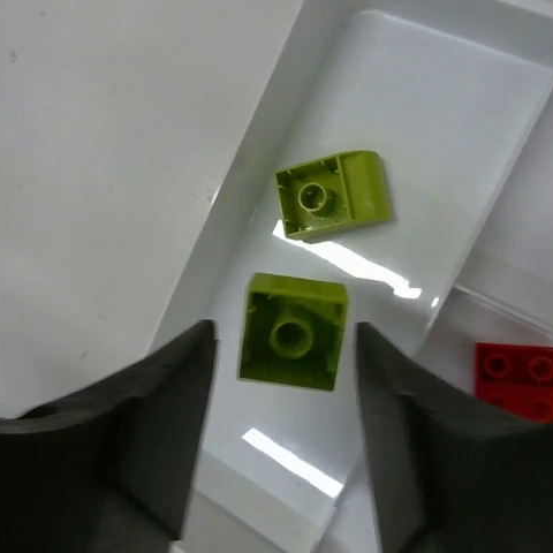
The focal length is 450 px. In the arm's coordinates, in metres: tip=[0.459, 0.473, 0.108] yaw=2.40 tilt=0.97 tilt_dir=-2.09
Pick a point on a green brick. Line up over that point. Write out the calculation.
Green brick: pixel (295, 336)
Going straight down, the gripper lands at: (283, 331)
Error right in the image ≈ 0.006 m
Error up in the image ≈ -0.001 m
Image right, in the arm's axes = (cos(yaw), sin(yaw)) = (cos(2.40), sin(2.40)) = (-0.737, 0.675)
Image up, in the arm's axes = (-sin(yaw), cos(yaw)) = (-0.675, -0.737)
Move = error right × image right + error up × image up = 0.006 × (-0.737, 0.675) + (-0.001) × (-0.675, -0.737) = (-0.004, 0.005) m
Target = tip + move = (0.459, 0.473) + (-0.004, 0.005) = (0.455, 0.478) m
Distance to move = √((-0.004)² + 0.005²) = 0.006 m
Lined up before the move (within 0.02 m)? 0.006 < 0.02, so yes
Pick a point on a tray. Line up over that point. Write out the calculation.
Tray: pixel (441, 138)
Going straight down, the gripper lands at: (283, 331)
Error right in the image ≈ 0.050 m
Error up in the image ≈ 0.085 m
Image right, in the arm's axes = (cos(yaw), sin(yaw)) = (cos(2.40), sin(2.40)) = (-0.737, 0.675)
Image up, in the arm's axes = (-sin(yaw), cos(yaw)) = (-0.675, -0.737)
Move = error right × image right + error up × image up = 0.050 × (-0.737, 0.675) + 0.085 × (-0.675, -0.737) = (-0.094, -0.029) m
Target = tip + move = (0.459, 0.473) + (-0.094, -0.029) = (0.365, 0.444) m
Distance to move = √((-0.094)² + (-0.029)²) = 0.098 m
Lined up before the move (within 0.02 m)? 0.098 ≥ 0.02, so no
